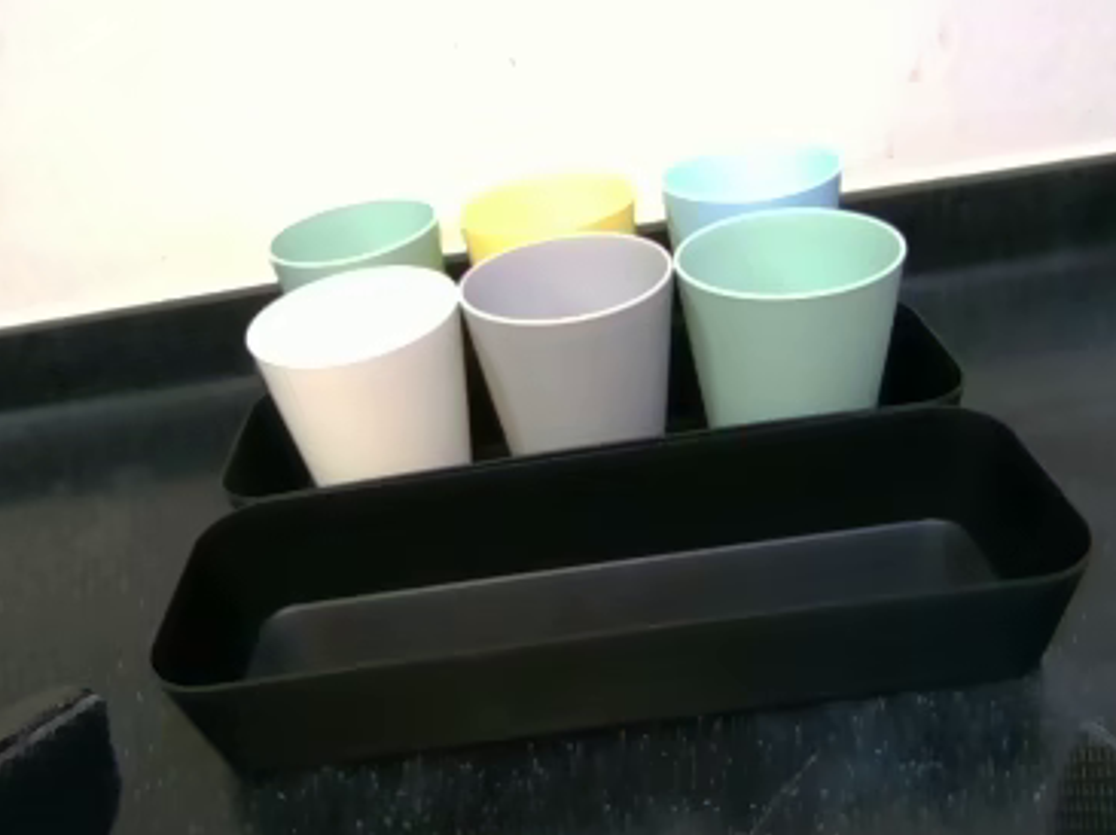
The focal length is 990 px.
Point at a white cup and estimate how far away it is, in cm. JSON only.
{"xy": [339, 312], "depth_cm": 36.3}
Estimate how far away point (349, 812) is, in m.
0.28
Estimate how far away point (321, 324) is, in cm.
36.1
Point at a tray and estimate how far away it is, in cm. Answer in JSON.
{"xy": [818, 556], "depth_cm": 32.7}
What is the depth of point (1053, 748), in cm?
25.6
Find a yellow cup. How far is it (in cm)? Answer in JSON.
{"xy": [547, 205], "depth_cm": 41.7}
